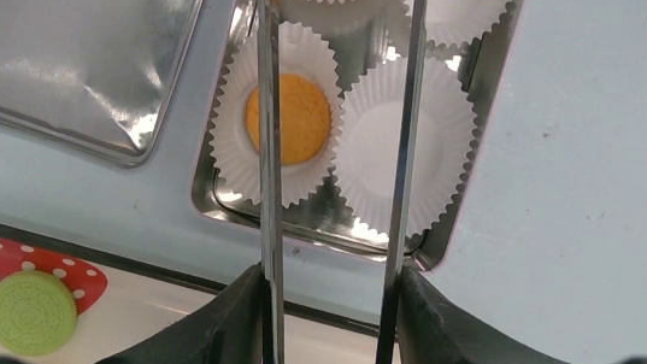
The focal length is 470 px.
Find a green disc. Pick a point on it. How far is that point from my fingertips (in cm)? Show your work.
Where the fingertips would meet: pixel (330, 277), depth ≈ 14.9 cm
Green disc: pixel (31, 311), depth ≈ 23.9 cm
Ahead = object depth - fingertip depth = 23.9 - 14.9 = 9.0 cm
Right of the fingertips ≈ -15.4 cm
Down from the fingertips ≈ 2.8 cm
Distance = sqrt(ahead^2 + right^2 + down^2) = sqrt(9.0^2 + (-15.4)^2 + 2.8^2) = 18.1 cm
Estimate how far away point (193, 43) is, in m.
0.236
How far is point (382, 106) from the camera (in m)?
0.219
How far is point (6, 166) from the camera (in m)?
0.240
